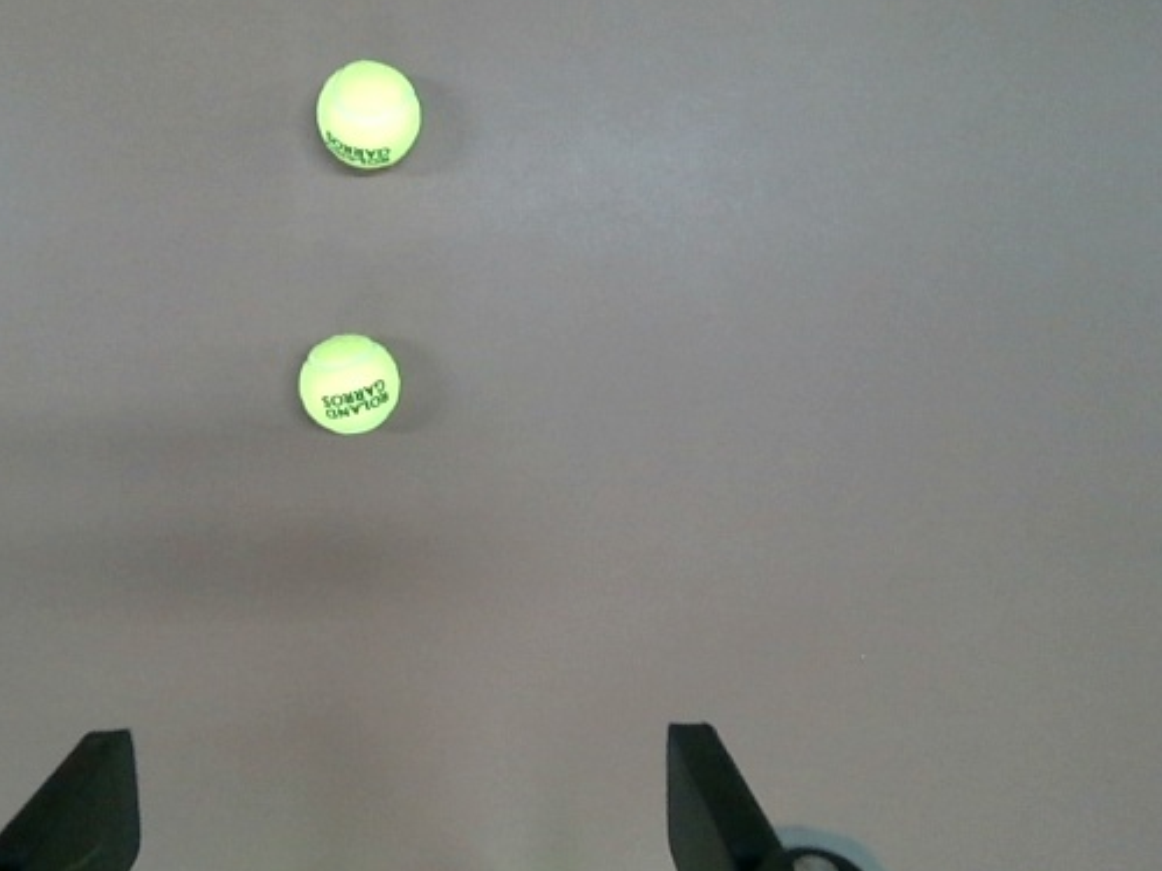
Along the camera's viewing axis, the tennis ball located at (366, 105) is 565 millimetres out.
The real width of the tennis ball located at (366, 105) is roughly 65 millimetres.
